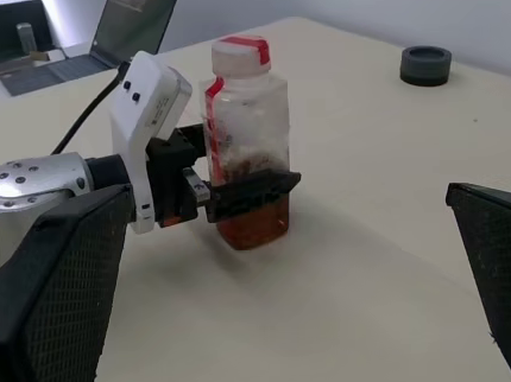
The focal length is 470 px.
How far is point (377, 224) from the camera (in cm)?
37.5
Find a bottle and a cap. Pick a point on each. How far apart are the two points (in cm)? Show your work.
Bottle: at (245, 104), depth ~ 30.7 cm
Cap: at (240, 55), depth ~ 29.5 cm
Gap across the image ~ 3.0 cm
Depth gap = 30.7 - 29.5 = 1.2 cm
Distance = sqrt(gap across the image**2 + depth gap**2) = sqrt(3.0**2 + 1.2**2) = 3.2 cm
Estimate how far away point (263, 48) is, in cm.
30.3
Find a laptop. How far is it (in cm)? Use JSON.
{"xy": [137, 12], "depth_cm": 92.1}
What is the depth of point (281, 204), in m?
0.360
